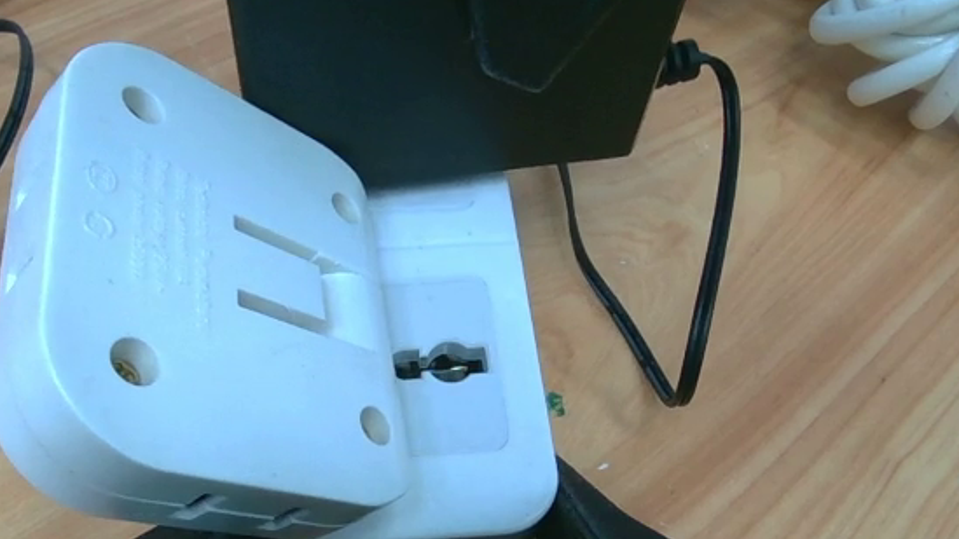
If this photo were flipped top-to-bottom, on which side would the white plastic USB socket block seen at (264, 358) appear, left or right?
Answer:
Left
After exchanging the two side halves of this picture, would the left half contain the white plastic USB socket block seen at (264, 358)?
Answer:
No
